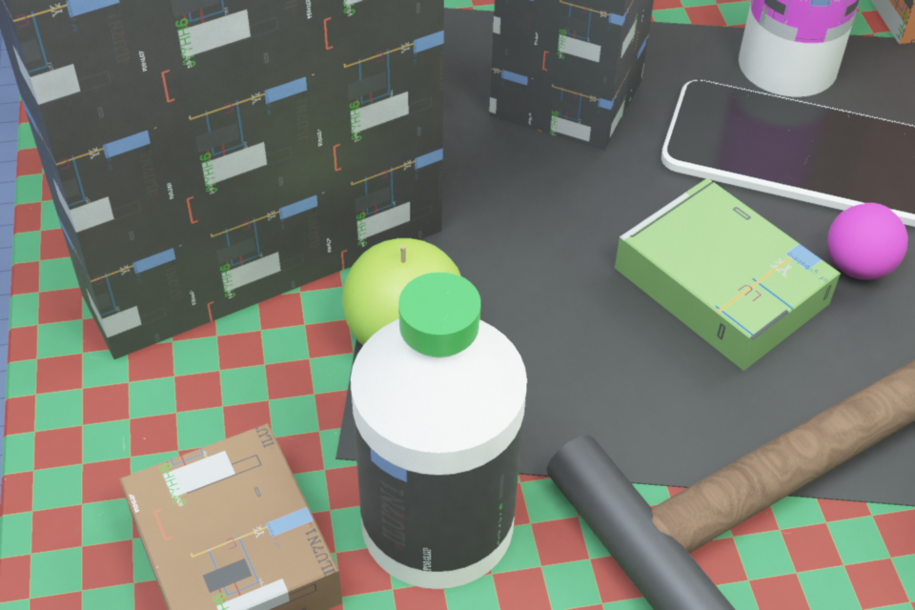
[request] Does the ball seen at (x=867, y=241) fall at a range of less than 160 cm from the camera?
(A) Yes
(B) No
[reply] A
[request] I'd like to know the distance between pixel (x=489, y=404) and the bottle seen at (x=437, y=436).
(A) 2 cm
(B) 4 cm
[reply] A
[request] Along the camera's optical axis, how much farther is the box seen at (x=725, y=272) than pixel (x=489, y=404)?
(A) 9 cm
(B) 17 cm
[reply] B
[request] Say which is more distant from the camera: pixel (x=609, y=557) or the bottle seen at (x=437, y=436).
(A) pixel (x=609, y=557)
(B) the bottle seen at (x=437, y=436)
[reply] A
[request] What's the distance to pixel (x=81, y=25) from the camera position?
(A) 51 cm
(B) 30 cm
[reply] A
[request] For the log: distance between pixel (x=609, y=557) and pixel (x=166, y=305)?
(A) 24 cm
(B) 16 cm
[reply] A
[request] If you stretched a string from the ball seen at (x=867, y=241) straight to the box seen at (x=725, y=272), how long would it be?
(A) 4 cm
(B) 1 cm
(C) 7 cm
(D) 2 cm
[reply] C
